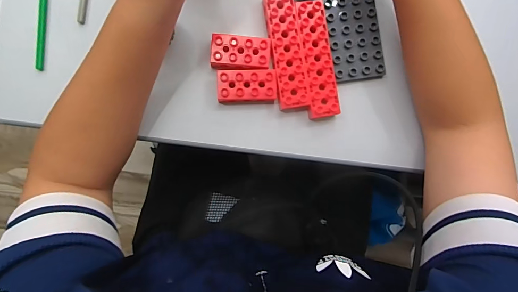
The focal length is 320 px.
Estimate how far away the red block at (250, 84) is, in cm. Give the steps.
Edge pixels: (216, 86), (276, 85)
Real size ≈ 6.6 cm
Size in the image = √((276 - 216)² + (86 - 85)²) = 60 px
Depth = focal length × real size / size in the image = 320 × 6.6 / 60 = 35.2 cm
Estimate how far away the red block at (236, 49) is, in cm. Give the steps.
Edge pixels: (210, 50), (271, 54)
Real size ≈ 6.6 cm
Size in the image = √((271 - 210)² + (54 - 50)²) = 61 px
Depth = focal length × real size / size in the image = 320 × 6.6 / 61 = 34.6 cm
